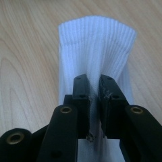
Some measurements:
Q1. what is distance of the white sock seen at (96,43) to the camera
A1. The white sock seen at (96,43) sits about 12.5 centimeters away.

Q2. Tell me the distance between the camera and the spot at (109,127).
A2. I'd estimate 7.8 centimeters.

Q3. Let me know the depth of the spot at (66,82).
A3. I'd say 13.2 centimeters.

Q4. Where along the depth axis is the spot at (53,32), counting from the camera?
A4. Approximately 17.5 centimeters.

